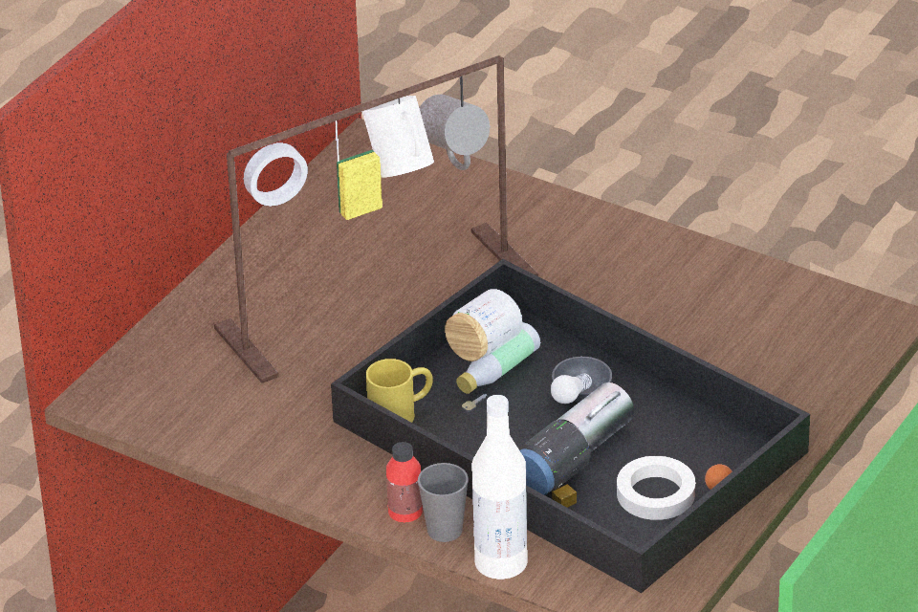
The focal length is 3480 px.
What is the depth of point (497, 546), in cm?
497.6
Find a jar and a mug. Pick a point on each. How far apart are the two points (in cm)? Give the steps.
Jar: at (484, 325), depth ≈ 527.8 cm
Mug: at (399, 136), depth ≈ 532.5 cm
Difference in the image plane ≈ 31.7 cm
Depth difference = 532.5 - 527.8 = 4.7 cm
Straight-line distance = √(difference in the image plane² + depth difference²) = √(31.7² + 4.7²) = 32.0 cm
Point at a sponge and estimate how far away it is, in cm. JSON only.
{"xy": [359, 185], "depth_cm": 533.3}
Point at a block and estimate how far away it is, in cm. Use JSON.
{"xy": [564, 495], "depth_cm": 511.5}
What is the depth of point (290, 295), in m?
5.55
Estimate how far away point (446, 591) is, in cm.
628.5
